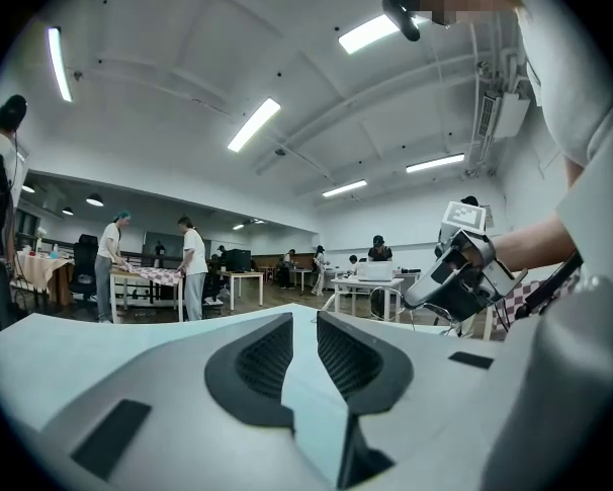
The range from the camera to the surface at column 283, row 160 is 3.36 m.
The surface at column 340, row 117 and the surface at column 172, row 293 are 4.50 m apart.
As for the surface at column 287, row 242 and the surface at column 424, row 313, the farther away is the surface at column 287, row 242.
As for the surface at column 172, row 293 and the surface at column 253, row 185, the farther away is the surface at column 253, row 185.
From the lens, the surface at column 253, row 164 is about 3.45 m away.
